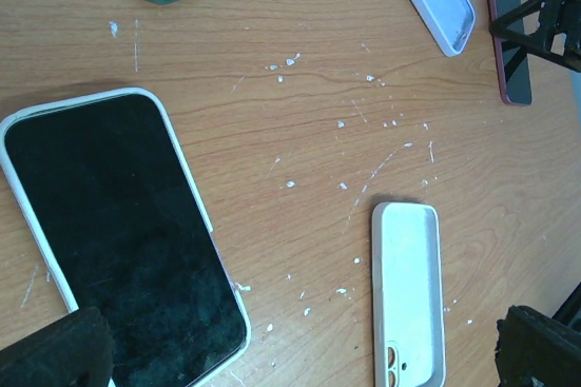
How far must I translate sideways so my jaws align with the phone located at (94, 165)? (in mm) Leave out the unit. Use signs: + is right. -96
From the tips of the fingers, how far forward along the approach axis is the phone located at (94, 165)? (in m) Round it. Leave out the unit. 0.10
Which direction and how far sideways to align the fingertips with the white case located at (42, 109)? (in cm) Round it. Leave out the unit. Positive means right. -11
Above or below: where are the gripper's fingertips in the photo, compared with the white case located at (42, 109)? below
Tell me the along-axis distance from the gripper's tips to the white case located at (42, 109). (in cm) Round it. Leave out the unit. 10
